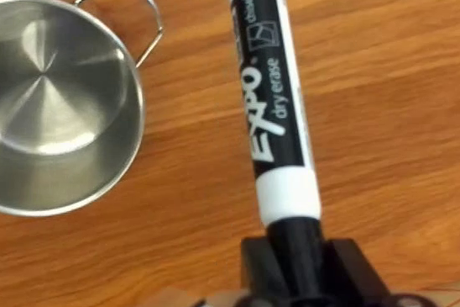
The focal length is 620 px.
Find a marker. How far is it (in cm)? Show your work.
Position in the image: (288, 190)
Edges: (248, 142), (307, 132)
Span in pixels = √((307 − 248)² + (142 − 132)²) = 60 px
Physical span ≈ 1.6 cm
Depth = focal length × physical span / span in pixels = 620 × 1.6 / 60 = 16.5 cm
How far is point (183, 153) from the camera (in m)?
0.346
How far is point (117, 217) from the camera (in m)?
0.359
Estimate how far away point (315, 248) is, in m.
0.157
